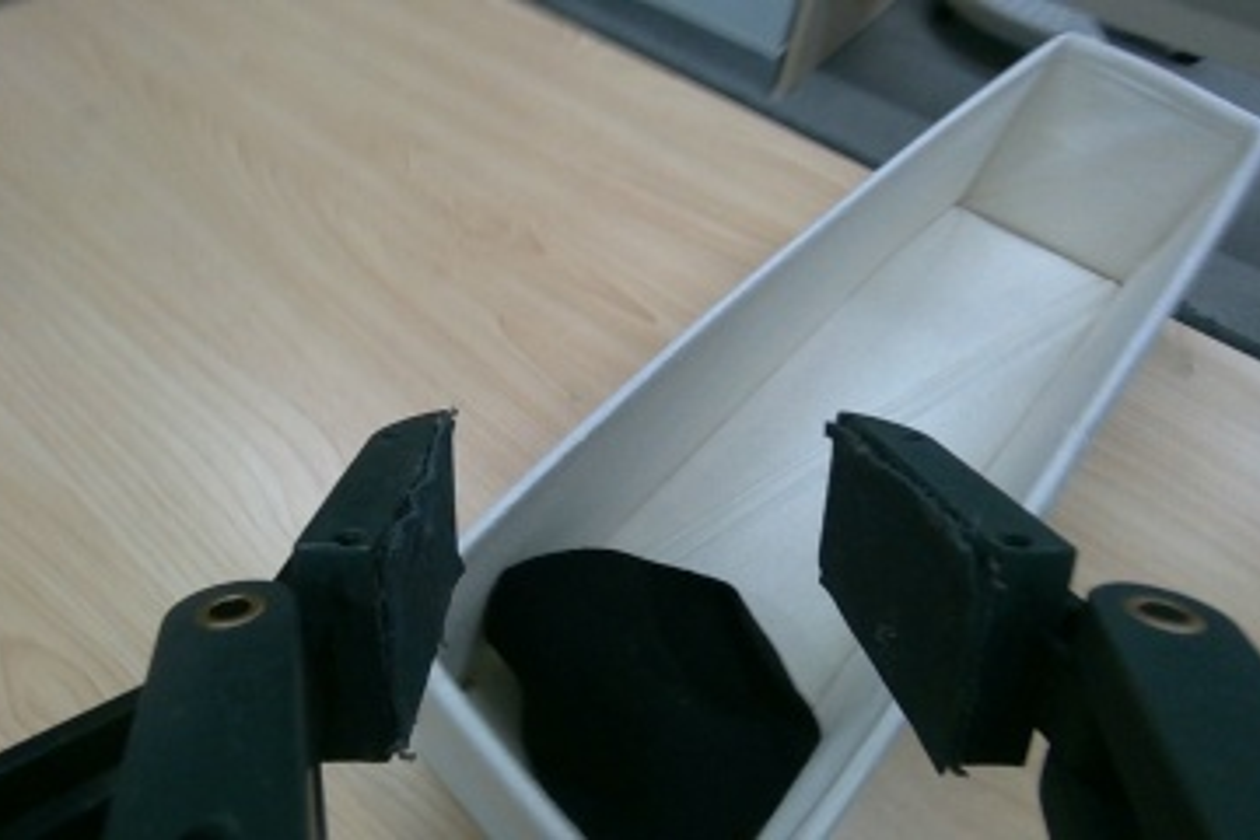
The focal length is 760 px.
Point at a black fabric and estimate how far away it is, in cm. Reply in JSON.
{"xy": [666, 722], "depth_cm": 22.6}
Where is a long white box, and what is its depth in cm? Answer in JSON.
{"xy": [957, 313], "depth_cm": 38.1}
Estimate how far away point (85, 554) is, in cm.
28.2
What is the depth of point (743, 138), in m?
0.461
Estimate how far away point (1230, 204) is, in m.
0.317
